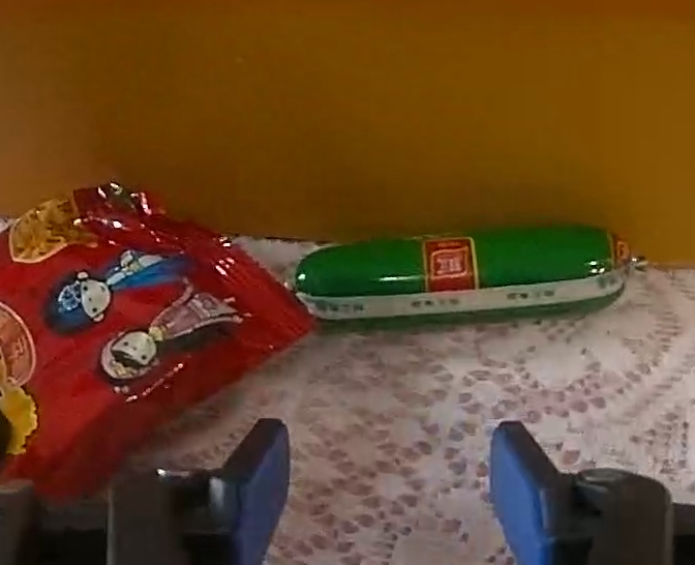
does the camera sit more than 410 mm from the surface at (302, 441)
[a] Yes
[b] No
[b]
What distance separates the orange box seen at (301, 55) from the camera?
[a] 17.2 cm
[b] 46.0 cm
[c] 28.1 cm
[a]
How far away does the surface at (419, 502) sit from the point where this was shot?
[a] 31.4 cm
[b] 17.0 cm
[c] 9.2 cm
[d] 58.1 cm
[b]
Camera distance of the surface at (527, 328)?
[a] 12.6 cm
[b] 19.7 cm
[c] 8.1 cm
[b]
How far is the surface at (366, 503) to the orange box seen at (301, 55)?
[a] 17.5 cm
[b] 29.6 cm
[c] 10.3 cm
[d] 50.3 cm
[c]
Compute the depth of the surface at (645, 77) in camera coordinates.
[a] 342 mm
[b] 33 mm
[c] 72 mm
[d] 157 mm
[d]
